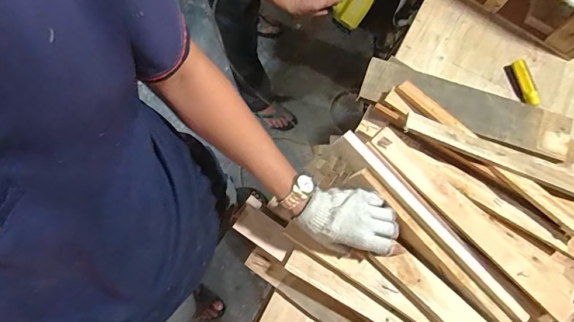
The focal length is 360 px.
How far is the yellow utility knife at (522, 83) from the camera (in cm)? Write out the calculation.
Edges: (514, 61), (534, 106)
Real span parallel to the image plane: about 9.7 cm
Span in pixels = sqrt((534 - 514)^2 + (106 - 61)^2) = 49 px
Distance from the camera = focal length * real span / span in pixels = 360 * 9.7 / 49 = 71.3 cm
